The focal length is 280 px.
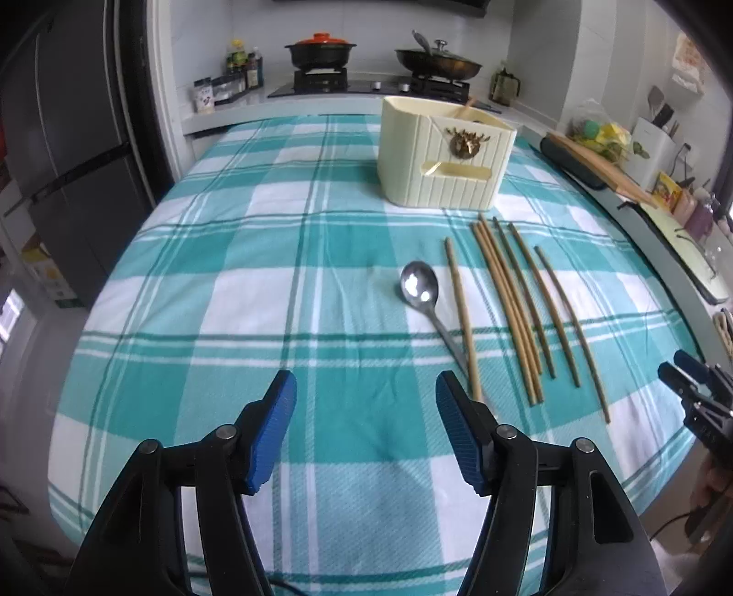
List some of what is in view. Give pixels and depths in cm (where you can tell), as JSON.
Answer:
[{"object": "cream utensil holder", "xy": [442, 153], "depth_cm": 28.4}, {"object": "fridge", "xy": [68, 151]}, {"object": "red-lidded pot", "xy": [320, 47]}, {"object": "teal plaid tablecloth", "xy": [228, 284], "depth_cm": 24.4}, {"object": "wok", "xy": [437, 62]}, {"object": "metal spoon", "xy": [422, 293], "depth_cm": 23.6}]

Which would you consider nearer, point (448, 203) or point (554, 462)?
point (554, 462)

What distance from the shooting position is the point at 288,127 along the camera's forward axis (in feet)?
1.848

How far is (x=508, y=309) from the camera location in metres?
0.237

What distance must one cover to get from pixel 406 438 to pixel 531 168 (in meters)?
0.629

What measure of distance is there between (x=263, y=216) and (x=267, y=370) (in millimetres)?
203

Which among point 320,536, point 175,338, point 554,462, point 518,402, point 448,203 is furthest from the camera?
point 448,203

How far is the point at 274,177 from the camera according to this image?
1.259 ft

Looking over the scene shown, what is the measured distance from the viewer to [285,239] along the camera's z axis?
0.288 metres

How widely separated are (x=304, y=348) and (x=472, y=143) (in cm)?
28.3

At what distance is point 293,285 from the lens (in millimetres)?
247

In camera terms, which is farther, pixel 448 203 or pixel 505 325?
pixel 448 203

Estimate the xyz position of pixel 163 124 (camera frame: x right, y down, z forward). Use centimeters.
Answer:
(-53.6, -47.9, 49.9)

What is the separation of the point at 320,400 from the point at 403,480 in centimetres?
7.6

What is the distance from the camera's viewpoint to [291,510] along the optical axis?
13.2cm

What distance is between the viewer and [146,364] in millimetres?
183

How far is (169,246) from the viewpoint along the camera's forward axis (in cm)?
27.9

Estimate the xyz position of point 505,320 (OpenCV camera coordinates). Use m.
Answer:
(0.128, 0.015, 0.234)
